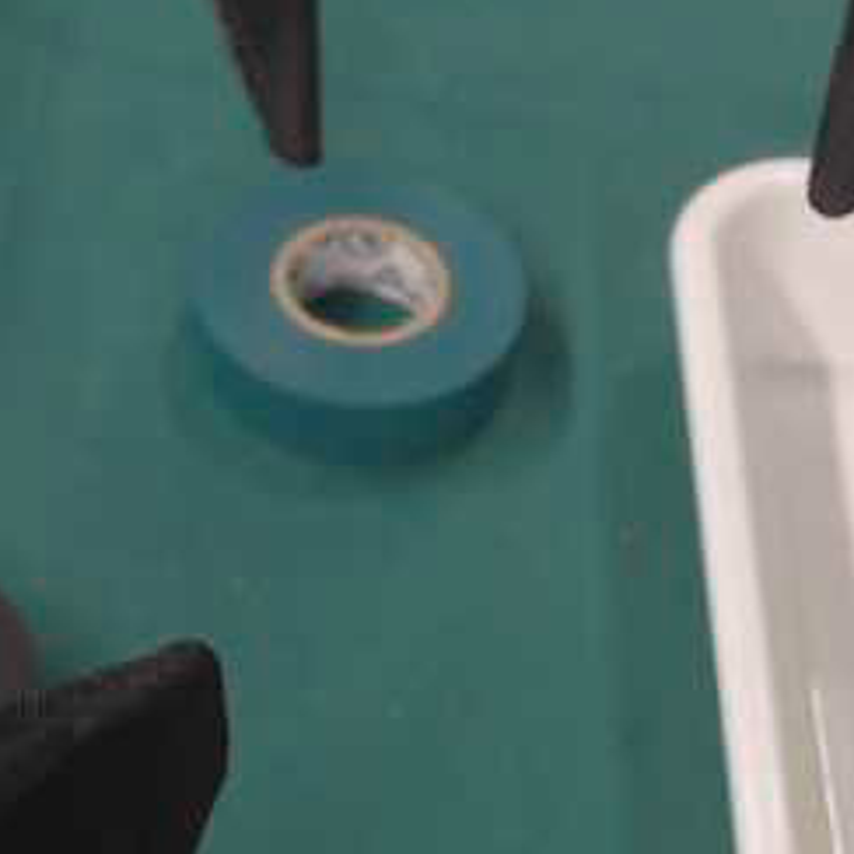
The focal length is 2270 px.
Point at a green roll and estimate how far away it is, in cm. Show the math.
Pixel: (362, 299)
Opposite edges: (198, 277), (507, 354)
Size in pixels = √((507 - 198)² + (354 - 277)²) = 318 px
True size ≈ 6.5 cm
Distance = focal length · true size / size in pixels = 2270 · 6.5 / 318 = 46.4 cm
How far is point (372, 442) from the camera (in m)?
0.457
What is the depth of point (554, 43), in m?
0.550
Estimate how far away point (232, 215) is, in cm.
47.6
